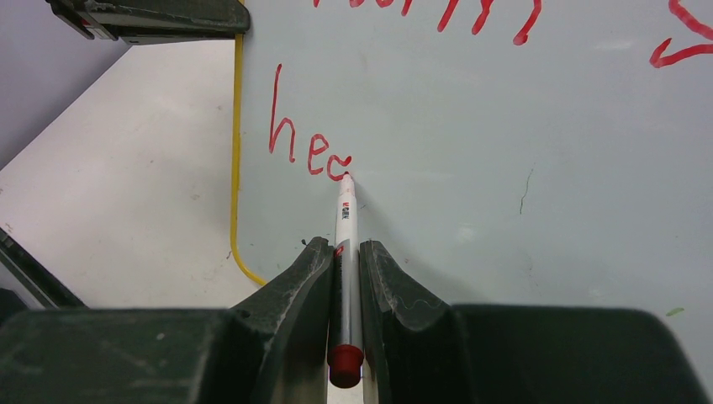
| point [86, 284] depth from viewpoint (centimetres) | 35.1 |
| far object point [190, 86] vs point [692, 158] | point [190, 86] |
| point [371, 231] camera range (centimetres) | 21.6 |
